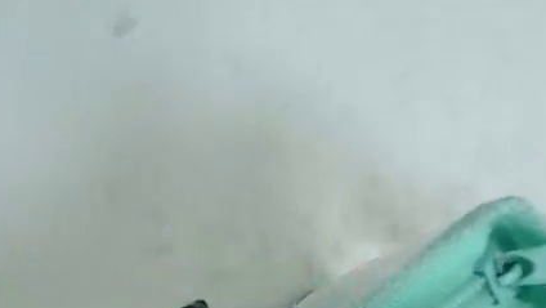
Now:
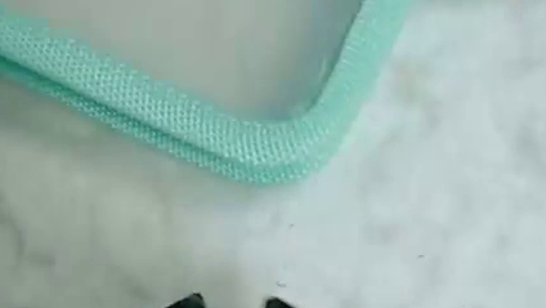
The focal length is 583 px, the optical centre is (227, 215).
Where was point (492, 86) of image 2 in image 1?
out of view
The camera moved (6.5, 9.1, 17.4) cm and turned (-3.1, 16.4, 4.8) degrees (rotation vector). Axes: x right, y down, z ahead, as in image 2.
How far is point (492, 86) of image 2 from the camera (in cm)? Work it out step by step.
Same point in image 1: out of view, so can't triangulate
Depth by eye ≈ 16.2 cm
